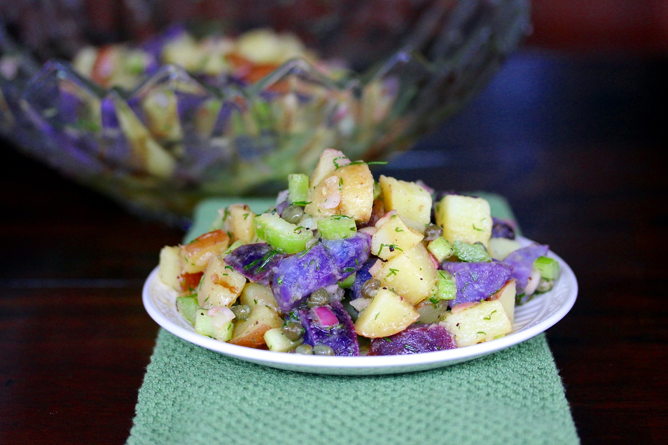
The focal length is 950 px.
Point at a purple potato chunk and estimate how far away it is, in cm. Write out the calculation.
Position in the image: (414, 341)
Edges: (369, 348), (451, 336)
Size in pixels = sqrt((451 - 369)^2 + (348 - 336)^2) = 83 px
Real size ≈ 3.3 cm
Distance from the camera = focal length * real size / size in pixels = 950 * 3.3 / 83 = 37.8 cm
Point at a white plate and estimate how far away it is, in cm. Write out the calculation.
Position in the image: (386, 363)
Edges: (159, 323), (570, 307)
Size in pixels = sqrt((570 - 159)^2 + (323 - 307)^2) = 411 px
Real size ≈ 15.9 cm
Distance from the camera = focal length * real size / size in pixels = 950 * 15.9 / 411 = 36.8 cm
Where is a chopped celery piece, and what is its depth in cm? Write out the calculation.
Position in the image: (282, 233)
Edges: (254, 221), (306, 243)
Size in pixels = sqrt((306 - 254)^2 + (243 - 221)^2) = 56 px
Real size ≈ 2.3 cm
Distance from the camera = focal length * real size / size in pixels = 950 * 2.3 / 56 = 39.0 cm
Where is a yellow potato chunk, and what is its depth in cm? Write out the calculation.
Position in the image: (343, 194)
Edges: (304, 209), (372, 183)
Size in pixels = sqrt((372 - 304)^2 + (209 - 183)^2) = 73 px
Real size ≈ 3.1 cm
Distance from the camera = focal length * real size / size in pixels = 950 * 3.1 / 73 = 40.3 cm
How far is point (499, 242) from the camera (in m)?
0.44
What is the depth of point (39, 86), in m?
0.50
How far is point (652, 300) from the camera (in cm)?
48.5
